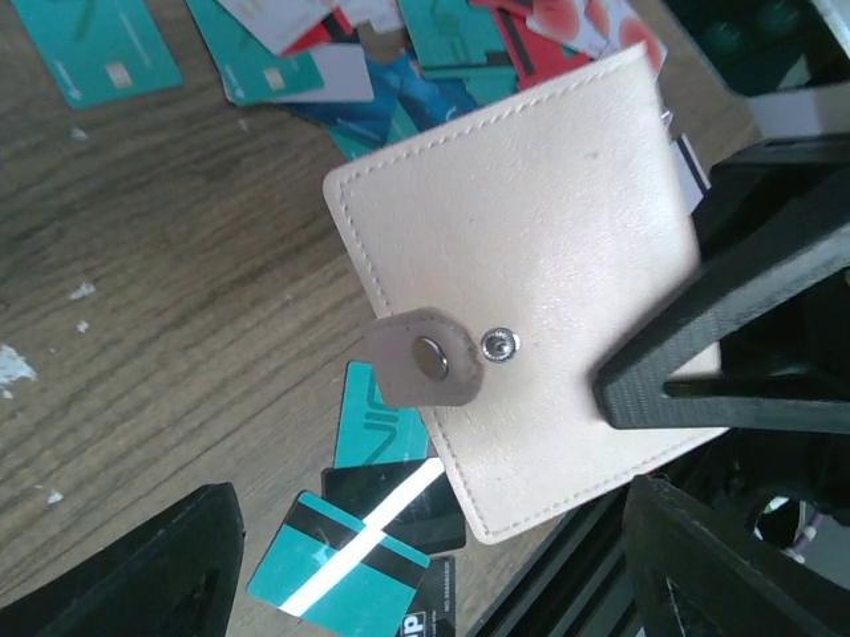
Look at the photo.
Prompt: To get the teal card near (101, 47) sliding toward the black card near (432, 524), which side of it do I hit, left or right, camera view?
Response: Left.

Prompt: Would it be false to say the teal card near (101, 47) is to the right of the black card near (432, 524) from the camera's view?
Response: Yes.

